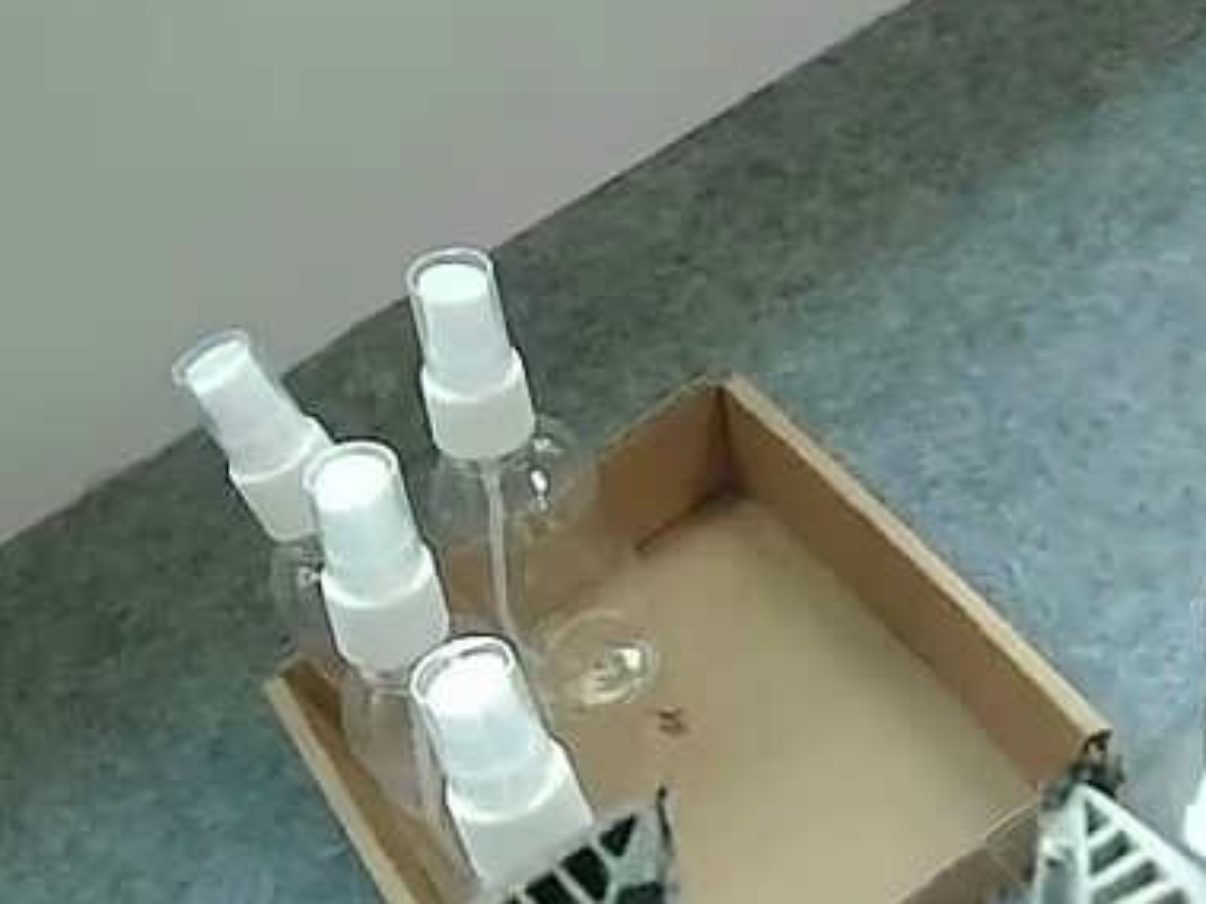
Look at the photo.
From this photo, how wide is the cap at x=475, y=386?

1.9 cm

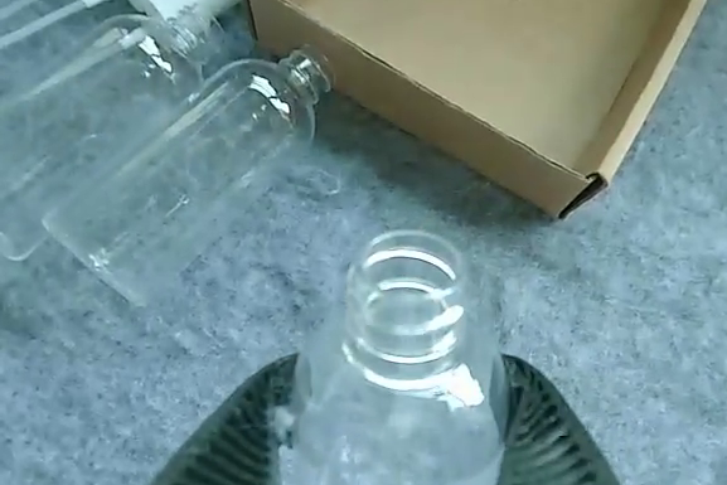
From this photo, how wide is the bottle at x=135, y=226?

4.6 cm

